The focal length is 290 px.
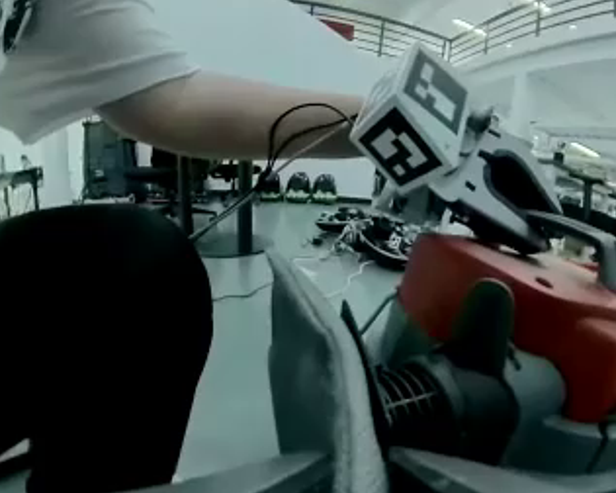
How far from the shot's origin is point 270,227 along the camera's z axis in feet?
7.945

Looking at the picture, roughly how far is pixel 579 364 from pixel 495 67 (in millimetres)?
5781

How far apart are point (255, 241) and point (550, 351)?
1.882 metres

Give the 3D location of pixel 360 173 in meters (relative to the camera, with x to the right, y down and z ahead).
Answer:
(0.811, -1.180, 4.659)

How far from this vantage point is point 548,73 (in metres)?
3.182

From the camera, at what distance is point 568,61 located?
267.0 cm

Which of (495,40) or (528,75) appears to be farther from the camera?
(495,40)

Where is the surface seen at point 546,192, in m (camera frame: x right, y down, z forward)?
(0.223, -0.061, 0.228)

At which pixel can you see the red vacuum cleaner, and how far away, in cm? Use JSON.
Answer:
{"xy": [536, 321], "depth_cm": 13.4}

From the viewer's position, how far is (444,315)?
7.42 inches

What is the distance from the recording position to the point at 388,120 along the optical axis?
207 mm

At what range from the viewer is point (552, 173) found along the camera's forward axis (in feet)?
4.745

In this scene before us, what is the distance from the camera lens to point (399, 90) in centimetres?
19.1

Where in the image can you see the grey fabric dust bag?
(331, 443)

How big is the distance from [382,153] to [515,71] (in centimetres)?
529.8

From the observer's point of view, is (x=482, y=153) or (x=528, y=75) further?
(x=528, y=75)

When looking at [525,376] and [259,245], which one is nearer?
[525,376]

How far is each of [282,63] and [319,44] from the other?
646 mm

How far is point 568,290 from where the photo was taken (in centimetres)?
13.7
